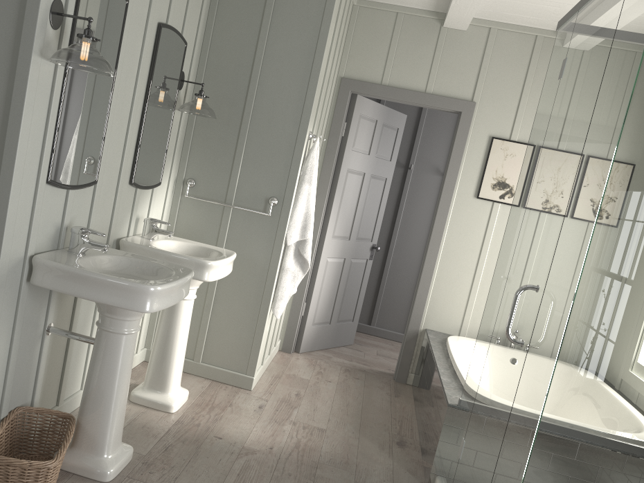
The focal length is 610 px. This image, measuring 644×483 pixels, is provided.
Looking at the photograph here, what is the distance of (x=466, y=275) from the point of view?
15.5 feet

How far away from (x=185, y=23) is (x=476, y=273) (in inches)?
109

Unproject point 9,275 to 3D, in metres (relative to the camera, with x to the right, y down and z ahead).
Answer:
(-1.18, 0.13, 2.21)

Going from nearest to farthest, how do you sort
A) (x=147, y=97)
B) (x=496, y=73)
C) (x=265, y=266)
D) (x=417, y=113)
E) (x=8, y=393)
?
(x=8, y=393) < (x=147, y=97) < (x=265, y=266) < (x=496, y=73) < (x=417, y=113)

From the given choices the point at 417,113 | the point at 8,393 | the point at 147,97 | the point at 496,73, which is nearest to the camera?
the point at 8,393

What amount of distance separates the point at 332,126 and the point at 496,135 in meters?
1.21

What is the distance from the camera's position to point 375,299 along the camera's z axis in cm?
614

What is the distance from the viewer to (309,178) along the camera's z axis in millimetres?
3862

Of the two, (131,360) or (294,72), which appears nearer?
(131,360)

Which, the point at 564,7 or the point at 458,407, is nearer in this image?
the point at 458,407

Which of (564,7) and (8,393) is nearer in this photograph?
(8,393)

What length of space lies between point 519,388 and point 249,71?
2477 millimetres

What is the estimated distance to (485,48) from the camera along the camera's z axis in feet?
15.0

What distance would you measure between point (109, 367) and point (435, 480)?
174 cm

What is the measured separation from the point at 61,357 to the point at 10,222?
0.91 m

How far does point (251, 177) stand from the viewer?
150 inches

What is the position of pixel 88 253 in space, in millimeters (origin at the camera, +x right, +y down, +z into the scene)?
(-1023, 53, 2613)

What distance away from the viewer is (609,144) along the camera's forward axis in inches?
74.0

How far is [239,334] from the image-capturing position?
3894 millimetres

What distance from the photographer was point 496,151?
4.62 metres

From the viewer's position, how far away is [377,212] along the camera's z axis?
17.8 feet

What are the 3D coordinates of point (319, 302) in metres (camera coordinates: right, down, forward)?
(-0.02, 0.50, 5.01)

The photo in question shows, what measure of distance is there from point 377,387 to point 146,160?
2.44 m
